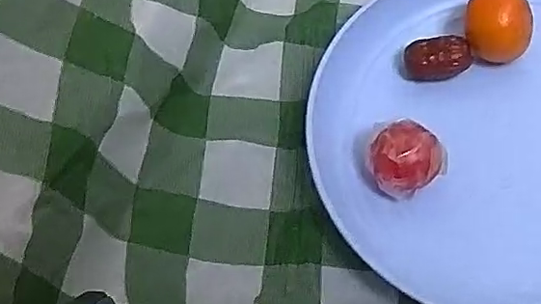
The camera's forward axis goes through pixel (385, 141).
in camera coordinates (x forward, y left, z up), what is the position of the dark red date? use mm. 338, -38, 32
